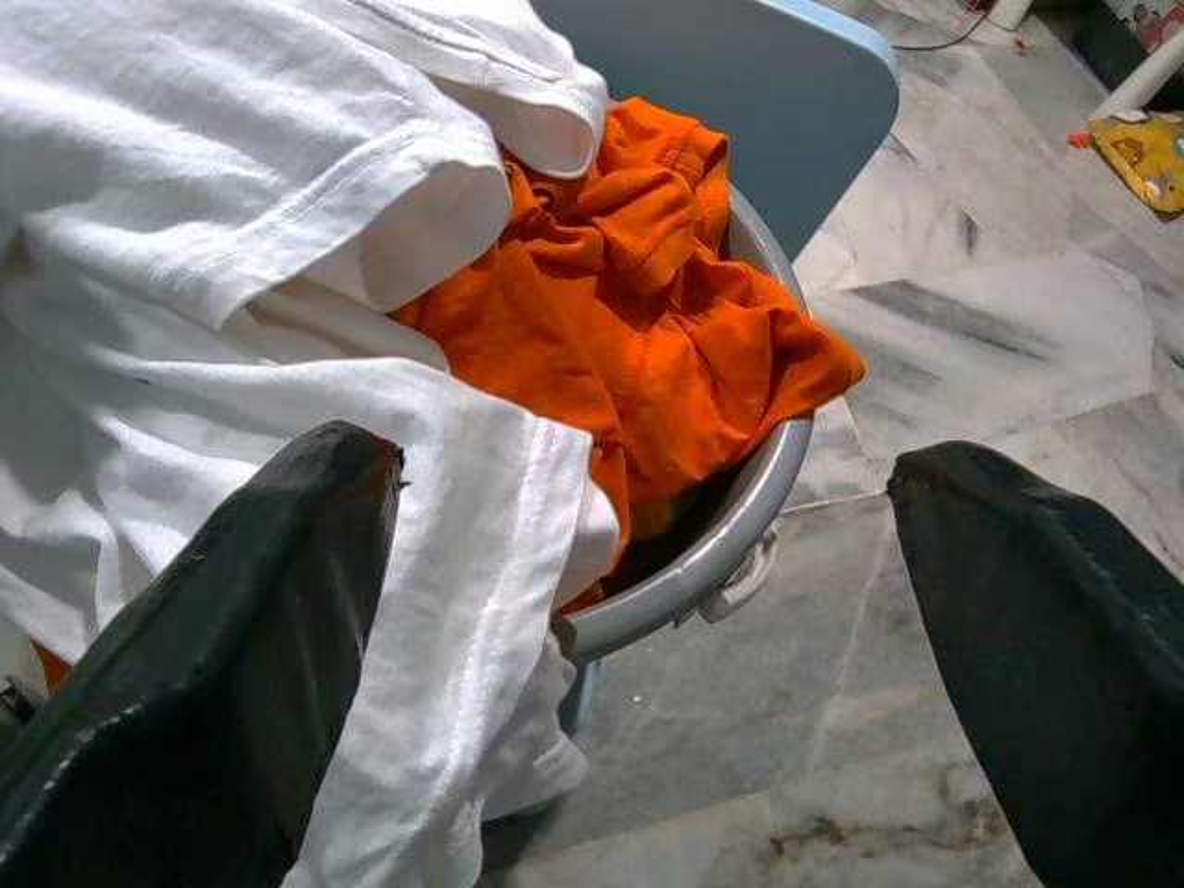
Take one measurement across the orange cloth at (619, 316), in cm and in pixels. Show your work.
True size ≈ 14.8 cm
Edges: (512, 159), (723, 467)
Apparent size = √((723 − 512)² + (467 − 159)²) = 373 px
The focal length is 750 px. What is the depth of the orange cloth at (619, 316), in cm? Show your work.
Distance = focal length × true size ÷ apparent size = 750 × 14.8 ÷ 373 = 29.8 cm
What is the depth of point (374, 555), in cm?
9.4
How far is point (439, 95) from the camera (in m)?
0.21
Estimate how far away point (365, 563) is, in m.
0.09
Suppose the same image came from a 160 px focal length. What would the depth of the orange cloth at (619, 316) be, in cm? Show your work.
Distance = focal length × true size ÷ apparent size = 160 × 14.8 ÷ 373 = 6.3 cm
